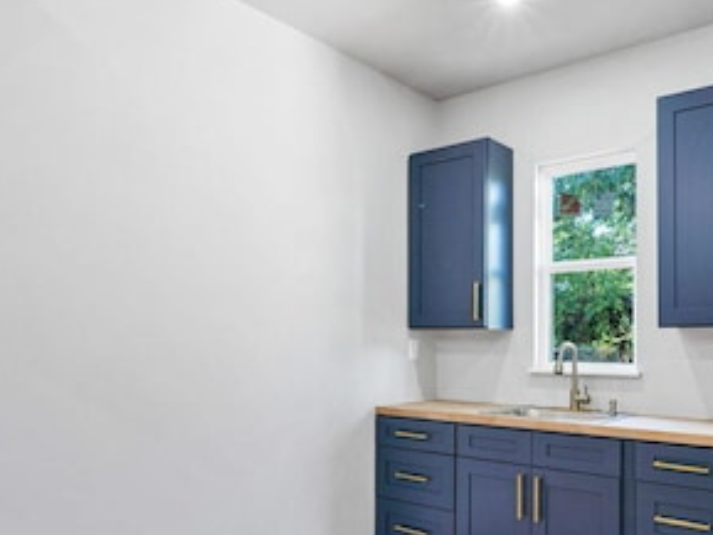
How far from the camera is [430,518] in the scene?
11.6 feet

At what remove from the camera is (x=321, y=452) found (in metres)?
3.52

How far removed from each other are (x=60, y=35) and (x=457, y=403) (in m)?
2.84

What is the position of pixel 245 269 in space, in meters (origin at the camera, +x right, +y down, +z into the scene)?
(-0.52, 0.03, 3.24)

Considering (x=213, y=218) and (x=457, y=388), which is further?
(x=457, y=388)

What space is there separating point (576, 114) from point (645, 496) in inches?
83.8

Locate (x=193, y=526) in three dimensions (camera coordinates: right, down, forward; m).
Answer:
(-0.71, 1.15, 2.87)

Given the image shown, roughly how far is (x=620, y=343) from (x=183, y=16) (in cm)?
268

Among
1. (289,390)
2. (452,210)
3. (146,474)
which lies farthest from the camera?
(452,210)

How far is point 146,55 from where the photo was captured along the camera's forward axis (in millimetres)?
2936

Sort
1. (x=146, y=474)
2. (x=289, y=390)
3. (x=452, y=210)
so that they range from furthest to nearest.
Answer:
(x=452, y=210)
(x=289, y=390)
(x=146, y=474)

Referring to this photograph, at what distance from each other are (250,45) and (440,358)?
219 cm

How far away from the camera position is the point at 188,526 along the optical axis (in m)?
2.85

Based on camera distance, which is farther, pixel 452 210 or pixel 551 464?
pixel 452 210

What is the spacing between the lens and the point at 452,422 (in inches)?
137

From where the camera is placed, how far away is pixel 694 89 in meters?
3.28

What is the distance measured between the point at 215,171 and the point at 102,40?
0.68 m

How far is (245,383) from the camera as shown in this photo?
125 inches

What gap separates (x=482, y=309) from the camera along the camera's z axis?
382 centimetres

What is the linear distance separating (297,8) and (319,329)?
5.17 feet

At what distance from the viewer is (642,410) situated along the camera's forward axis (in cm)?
342

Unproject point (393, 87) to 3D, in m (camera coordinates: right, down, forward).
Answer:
(0.23, -1.06, 4.24)

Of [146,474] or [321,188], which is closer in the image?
[146,474]
